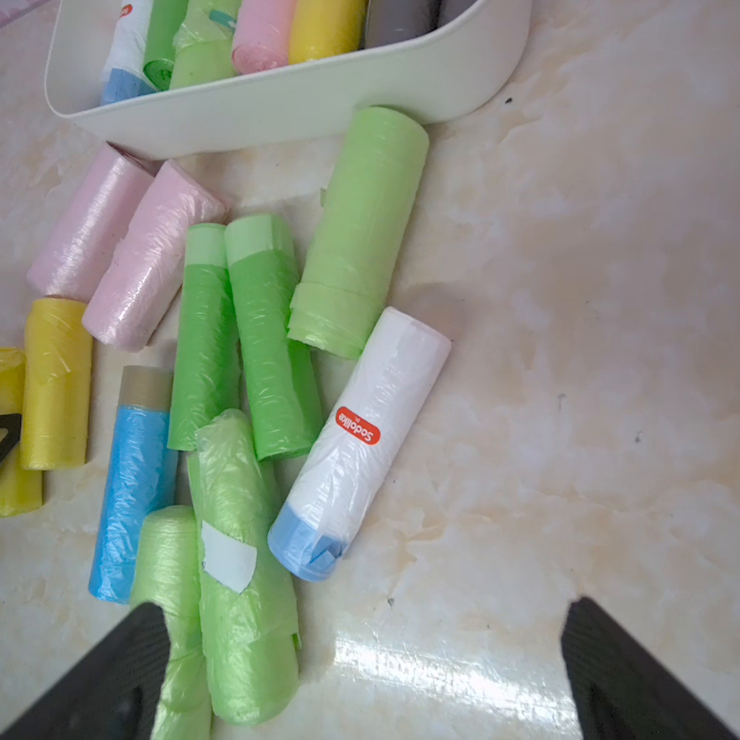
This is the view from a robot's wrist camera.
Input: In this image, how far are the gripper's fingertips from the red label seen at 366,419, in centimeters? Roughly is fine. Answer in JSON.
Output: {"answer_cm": 15}
